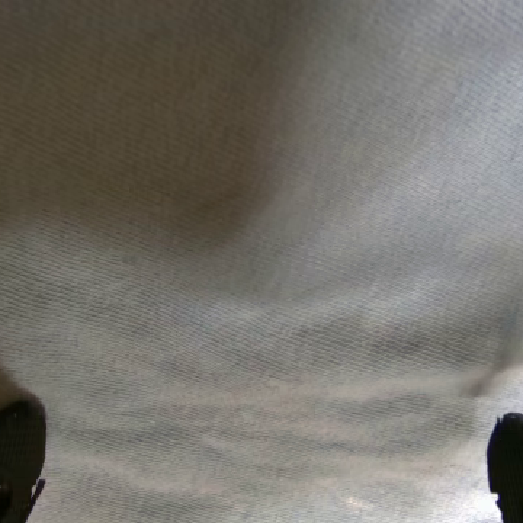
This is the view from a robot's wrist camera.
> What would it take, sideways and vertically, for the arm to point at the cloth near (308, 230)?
0.8 cm to the right and 4.1 cm up in the gripper frame.
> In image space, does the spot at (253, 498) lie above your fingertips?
No.
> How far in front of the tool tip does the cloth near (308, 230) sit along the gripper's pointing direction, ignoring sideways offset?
Roughly 0.5 cm ahead of the tips.
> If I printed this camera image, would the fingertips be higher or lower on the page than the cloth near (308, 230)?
The fingertips are lower in the camera image.
